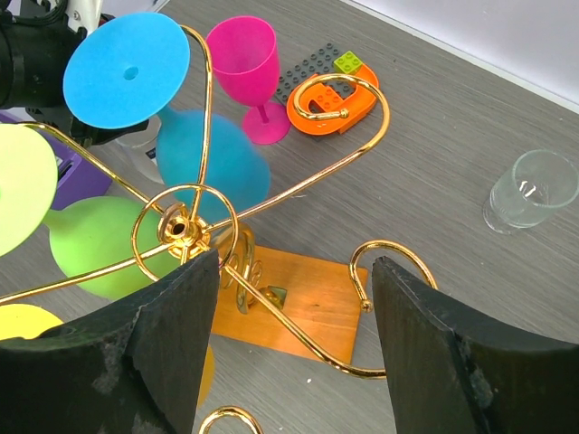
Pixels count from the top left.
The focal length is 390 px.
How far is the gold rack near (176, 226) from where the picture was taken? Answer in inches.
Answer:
8.0
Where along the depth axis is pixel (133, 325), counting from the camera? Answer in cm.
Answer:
8.0
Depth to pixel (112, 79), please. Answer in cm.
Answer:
22.1
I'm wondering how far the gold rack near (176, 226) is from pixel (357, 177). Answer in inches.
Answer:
15.2
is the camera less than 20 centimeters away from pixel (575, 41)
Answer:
Nope.
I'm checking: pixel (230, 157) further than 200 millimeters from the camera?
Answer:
Yep.
